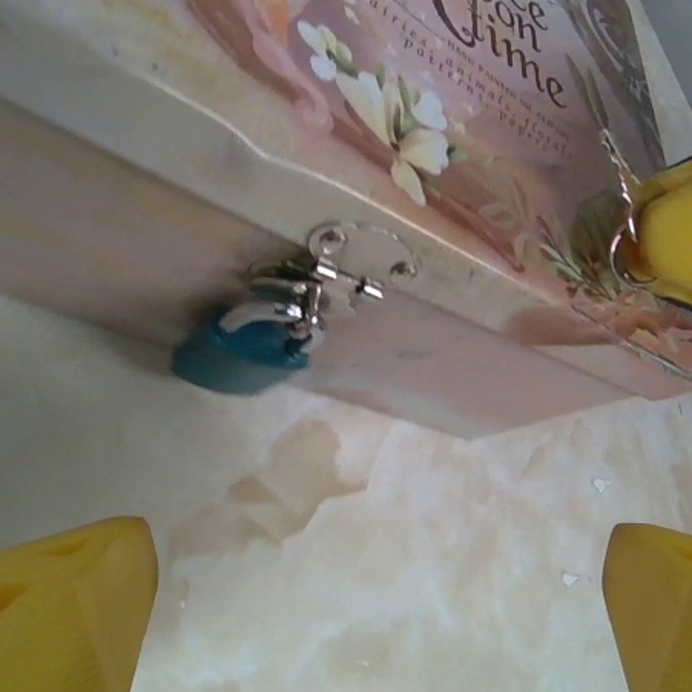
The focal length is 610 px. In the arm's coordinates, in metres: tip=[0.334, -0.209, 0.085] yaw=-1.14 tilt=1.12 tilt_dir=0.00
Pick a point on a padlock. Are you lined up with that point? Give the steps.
Padlock: pixel (240, 361)
Going straight down, the gripper lands at: (183, 586)
Offset right in the image ≈ -0.010 m (measured parallel to the ground, though from here the point appears right of the landing spot)
Offset up in the image ≈ 0.042 m
Image right, in the arm's axes = (cos(yaw), sin(yaw)) = (cos(-1.14), sin(-1.14)) = (0.418, -0.909)
Image up, in the arm's axes = (-sin(yaw), cos(yaw)) = (0.909, 0.418)
Move = offset right · image right + offset up · image up = -0.010 · (0.418, -0.909) + 0.042 · (0.909, 0.418) = (0.034, 0.027) m
Goal = tip + move = (0.334, -0.209) + (0.034, 0.027) = (0.368, -0.182) m
Distance to move = √(0.034² + 0.027²) = 0.043 m
Lined up (within 0.02 m)? 0.043 ≥ 0.02, so no
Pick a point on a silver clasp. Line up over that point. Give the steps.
Silver clasp: pixel (338, 264)
Going straight down, the gripper lands at: (183, 586)
Offset right in the image ≈ -0.011 m (measured parallel to the ground, though from here the point appears right of the landing spot)
Offset up in the image ≈ 0.049 m
Image right, in the arm's axes = (cos(yaw), sin(yaw)) = (cos(-1.14), sin(-1.14)) = (0.418, -0.909)
Image up, in the arm's axes = (-sin(yaw), cos(yaw)) = (0.909, 0.418)
Move = offset right · image right + offset up · image up = -0.011 · (0.418, -0.909) + 0.049 · (0.909, 0.418) = (0.040, 0.030) m
Goal = tip + move = (0.334, -0.209) + (0.040, 0.030) = (0.374, -0.179) m
Distance to move = √(0.040² + 0.030²) = 0.050 m
Lined up already (within 0.02 m)? 0.050 ≥ 0.02, so no
